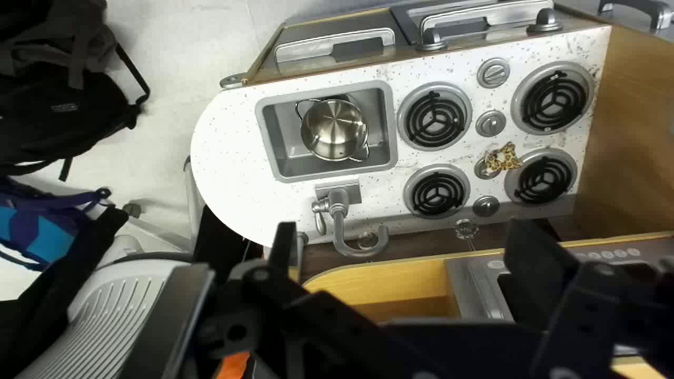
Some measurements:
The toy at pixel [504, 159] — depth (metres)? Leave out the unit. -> 0.75
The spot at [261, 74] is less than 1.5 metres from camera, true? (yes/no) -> Yes
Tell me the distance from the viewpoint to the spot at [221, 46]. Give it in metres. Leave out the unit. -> 1.10
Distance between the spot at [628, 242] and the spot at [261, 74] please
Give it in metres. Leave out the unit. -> 0.65
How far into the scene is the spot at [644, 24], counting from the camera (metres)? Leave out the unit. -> 0.61
